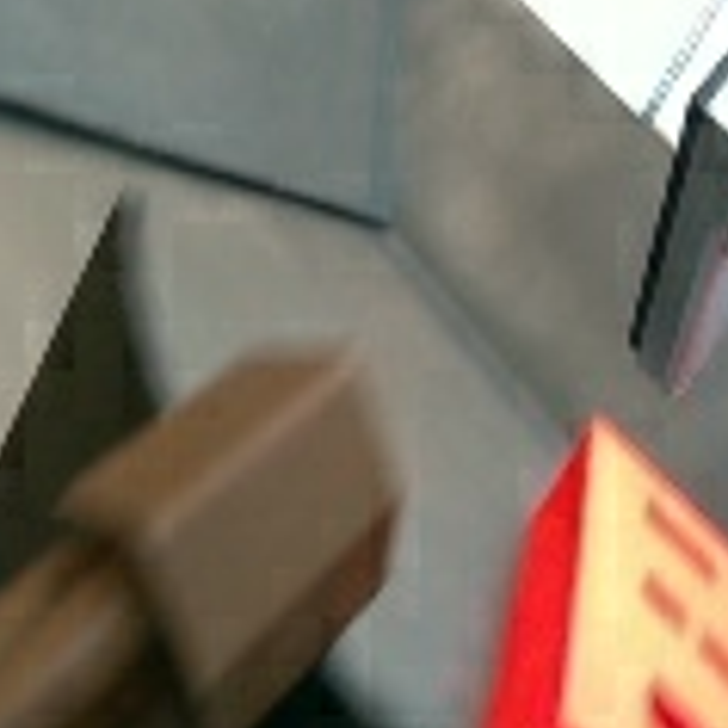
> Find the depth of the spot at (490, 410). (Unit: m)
0.536 m
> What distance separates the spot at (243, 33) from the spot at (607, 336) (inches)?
10.0 in
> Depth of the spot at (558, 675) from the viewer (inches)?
10.3 in
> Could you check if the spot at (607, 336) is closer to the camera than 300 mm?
no
